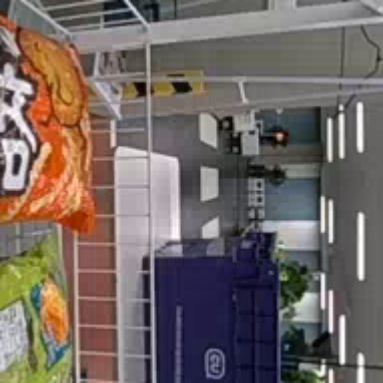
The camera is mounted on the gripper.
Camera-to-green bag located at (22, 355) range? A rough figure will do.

11 inches.

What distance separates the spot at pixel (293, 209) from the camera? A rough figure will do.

323 inches.

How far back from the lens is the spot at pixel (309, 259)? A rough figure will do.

325 inches.

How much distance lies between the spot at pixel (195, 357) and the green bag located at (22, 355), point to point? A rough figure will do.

33 inches.

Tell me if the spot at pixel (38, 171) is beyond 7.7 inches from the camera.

Yes.

